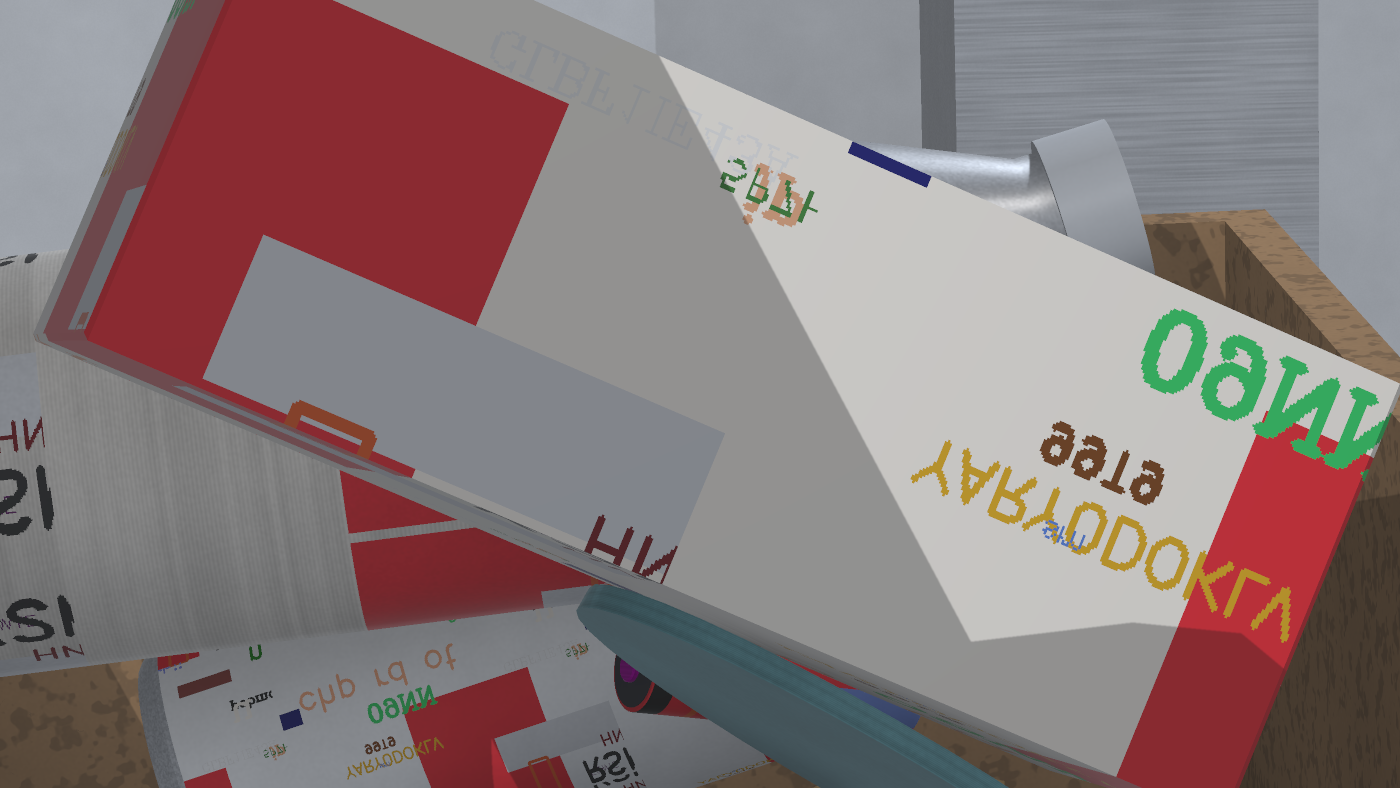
Q1. Say which is more distant from the camera: the point at 1319,666 or the point at 1297,232.
A1. the point at 1297,232

Q2. Say which is more distant from the camera: the point at 665,320 or the point at 233,504.
A2. the point at 233,504

Q3. Say which is more distant from the camera: the point at 924,96 or the point at 117,640.
A3. the point at 924,96

